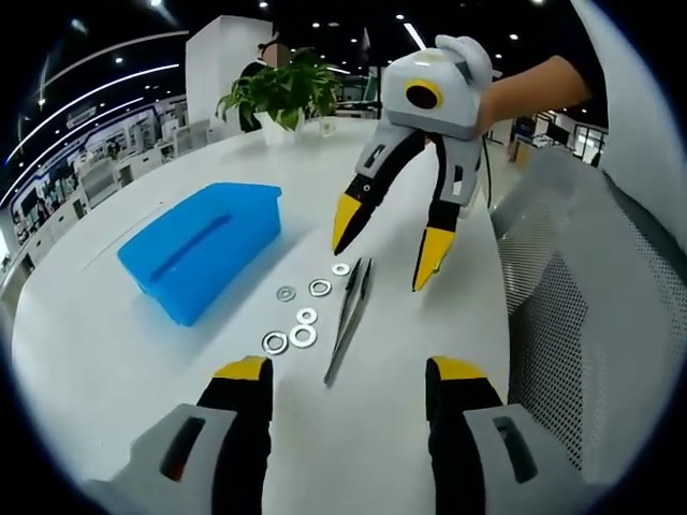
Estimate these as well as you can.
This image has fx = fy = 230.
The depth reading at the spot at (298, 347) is 15 centimetres.
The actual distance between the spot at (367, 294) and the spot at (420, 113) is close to 15 centimetres.
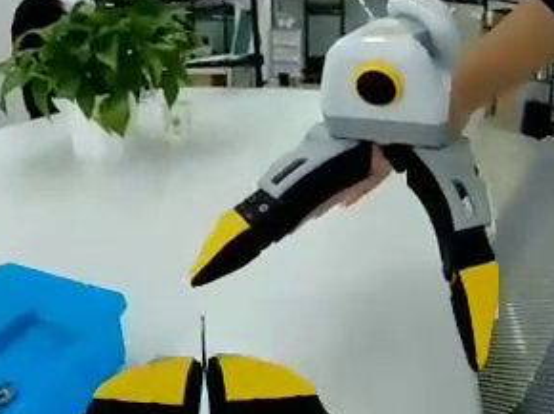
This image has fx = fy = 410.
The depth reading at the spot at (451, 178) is 21 centimetres.
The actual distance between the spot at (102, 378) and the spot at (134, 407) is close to 19 centimetres.
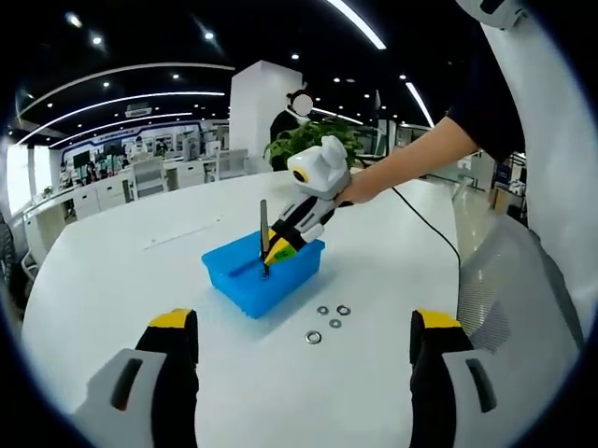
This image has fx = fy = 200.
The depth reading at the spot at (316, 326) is 23 centimetres.
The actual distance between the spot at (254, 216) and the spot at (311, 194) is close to 31 centimetres.
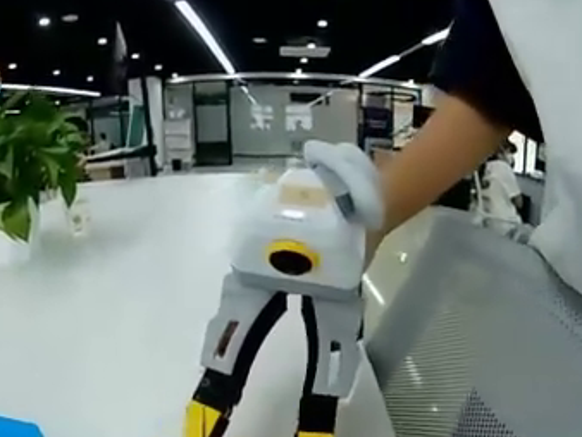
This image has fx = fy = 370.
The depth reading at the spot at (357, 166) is 19 centimetres.
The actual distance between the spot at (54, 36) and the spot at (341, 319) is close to 497 centimetres.
